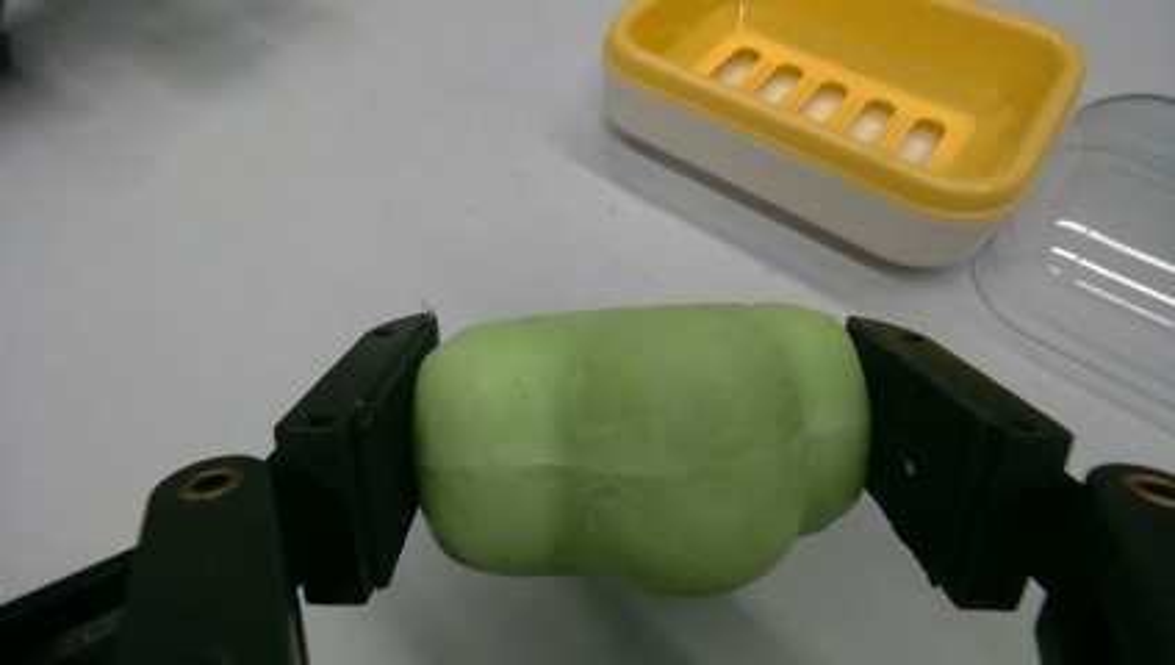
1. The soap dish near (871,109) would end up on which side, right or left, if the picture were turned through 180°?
Left
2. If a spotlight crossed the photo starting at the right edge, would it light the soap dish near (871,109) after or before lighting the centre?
Before
